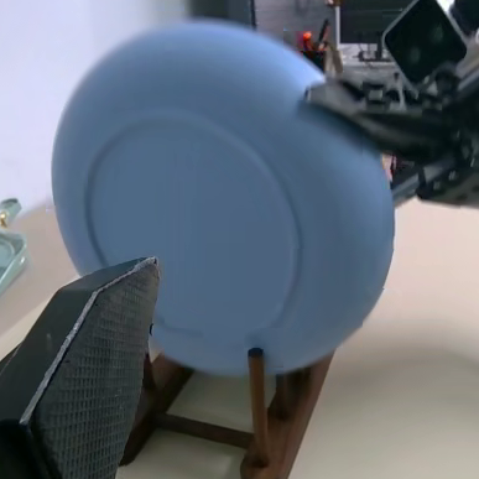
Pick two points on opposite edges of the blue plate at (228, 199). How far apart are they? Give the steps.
Physical size ≈ 17.2 cm
Edges: (93, 70), (359, 325)
Size in the image = √((359 - 93)² + (325 - 70)²) = 368 px
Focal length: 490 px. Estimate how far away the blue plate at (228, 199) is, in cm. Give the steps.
Distance from the camera = focal length · physical size / size in the image = 490 · 17.2 / 368 = 22.9 cm
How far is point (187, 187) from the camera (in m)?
0.219
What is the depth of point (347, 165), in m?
0.206
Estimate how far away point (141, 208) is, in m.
0.231
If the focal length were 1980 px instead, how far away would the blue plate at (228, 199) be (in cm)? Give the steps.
Distance from the camera = focal length · physical size / size in the image = 1980 · 17.2 / 368 = 92.5 cm
